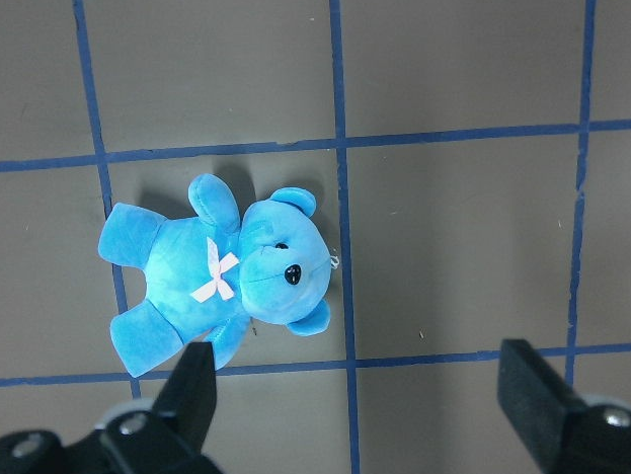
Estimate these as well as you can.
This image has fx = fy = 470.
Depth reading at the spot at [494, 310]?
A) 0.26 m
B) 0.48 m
B
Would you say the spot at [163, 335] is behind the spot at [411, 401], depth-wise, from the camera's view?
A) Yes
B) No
B
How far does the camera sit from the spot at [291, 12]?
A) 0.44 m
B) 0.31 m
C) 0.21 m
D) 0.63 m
A
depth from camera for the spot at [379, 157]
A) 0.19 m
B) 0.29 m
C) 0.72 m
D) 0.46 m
D
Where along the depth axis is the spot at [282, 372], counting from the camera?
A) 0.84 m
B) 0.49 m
B
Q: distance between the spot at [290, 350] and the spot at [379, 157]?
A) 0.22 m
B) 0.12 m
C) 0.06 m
A
